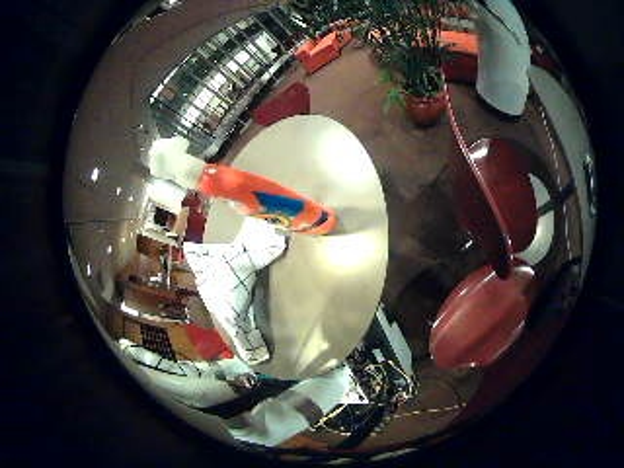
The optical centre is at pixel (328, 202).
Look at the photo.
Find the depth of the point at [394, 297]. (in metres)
Somewhere near 0.762 metres.
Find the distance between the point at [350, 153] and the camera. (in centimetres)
Depth: 31.4 centimetres.
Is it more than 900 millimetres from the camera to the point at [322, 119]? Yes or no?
no
